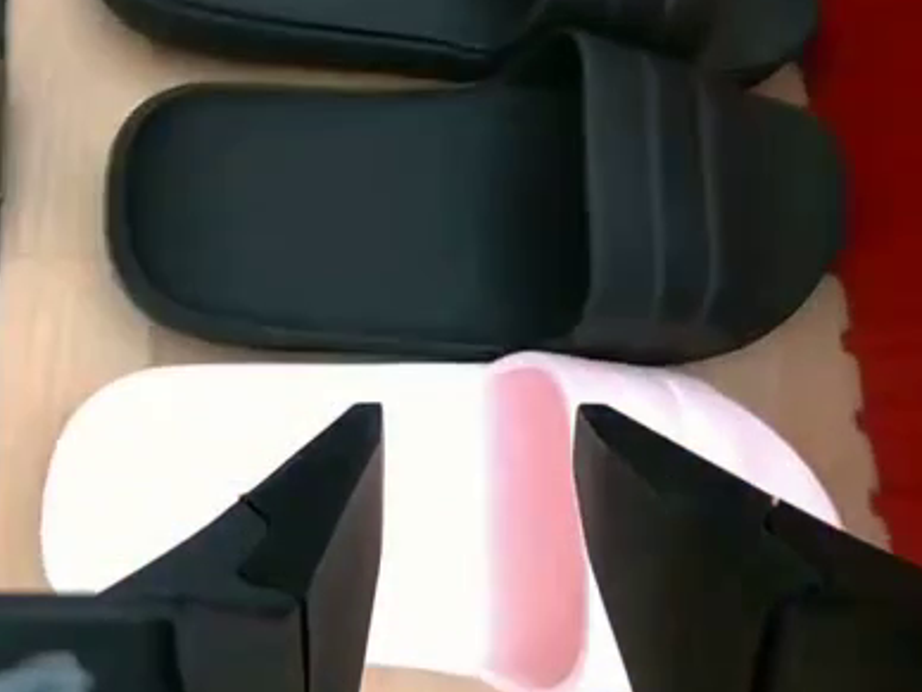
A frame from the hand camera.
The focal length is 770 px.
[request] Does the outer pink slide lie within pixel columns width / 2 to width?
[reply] no
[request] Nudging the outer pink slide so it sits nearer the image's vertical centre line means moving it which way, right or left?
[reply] right
